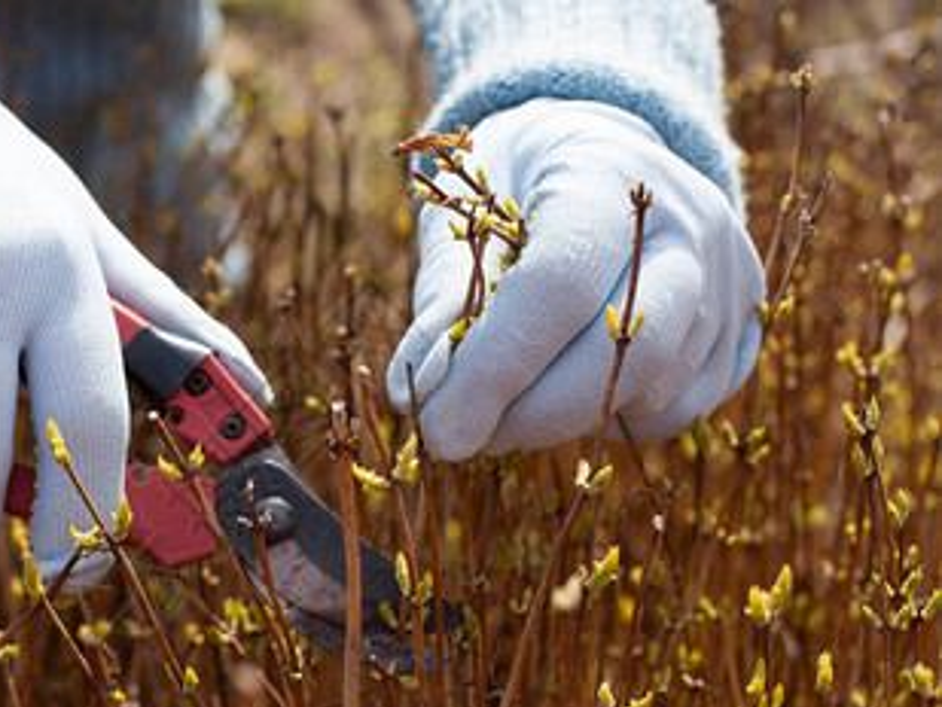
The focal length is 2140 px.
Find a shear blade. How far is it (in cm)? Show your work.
Position in the image: (315, 562)
Edges: (227, 470), (428, 668)
Apparent size = sqrt((428 - 227)^2 + (668 - 470)^2) = 282 px
Actual size ≈ 6.7 cm
Distance from the camera = focal length * actual size / apparent size = 2140 * 6.7 / 282 = 50.8 cm
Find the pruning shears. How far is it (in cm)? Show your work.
Position in the image: (245, 501)
Edges: (114, 315), (413, 668)
Apparent size = sqrt((413 - 114)^2 + (668 - 315)^2) = 463 px
Actual size ≈ 11.1 cm
Distance from the camera = focal length * actual size / apparent size = 2140 * 11.1 / 463 = 51.3 cm
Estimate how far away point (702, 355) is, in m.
0.521
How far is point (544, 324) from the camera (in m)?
0.493
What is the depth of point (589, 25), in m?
0.596
